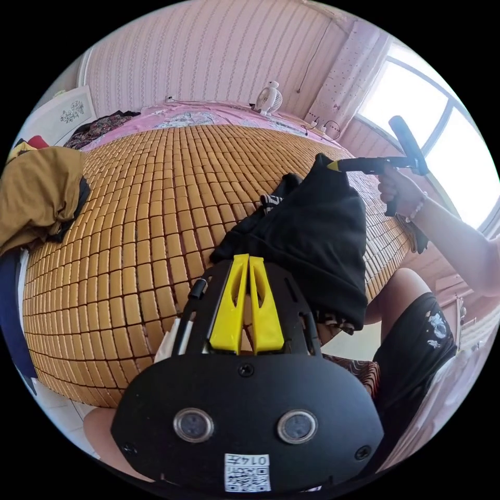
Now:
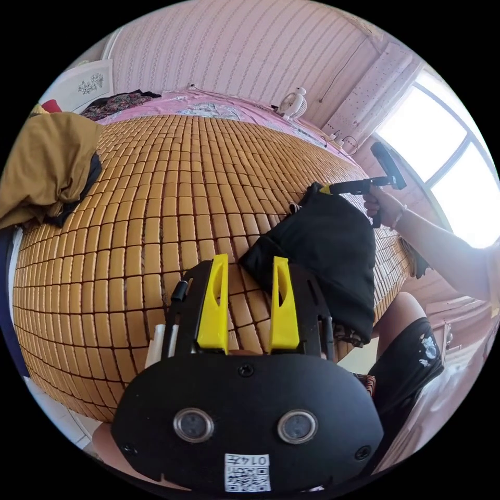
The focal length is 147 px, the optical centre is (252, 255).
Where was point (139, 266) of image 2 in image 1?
[119, 263]
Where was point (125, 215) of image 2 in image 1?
[109, 224]
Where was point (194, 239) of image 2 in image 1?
[162, 235]
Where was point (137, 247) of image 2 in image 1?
[118, 247]
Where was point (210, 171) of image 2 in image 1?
[180, 175]
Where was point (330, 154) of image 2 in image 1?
[311, 141]
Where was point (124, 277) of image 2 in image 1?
[108, 273]
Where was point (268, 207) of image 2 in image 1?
[233, 199]
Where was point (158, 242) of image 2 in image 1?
[133, 241]
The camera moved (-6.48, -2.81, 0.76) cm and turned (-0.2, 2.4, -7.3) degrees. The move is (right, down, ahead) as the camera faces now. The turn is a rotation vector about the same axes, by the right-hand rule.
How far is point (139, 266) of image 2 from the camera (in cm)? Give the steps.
In image 1: (119, 263)
Lens distortion: too large to triangulate
Depth ≈ 14.8 cm
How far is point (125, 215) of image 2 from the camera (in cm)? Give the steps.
In image 1: (109, 224)
Lens distortion: too large to triangulate
Depth ≈ 16.3 cm
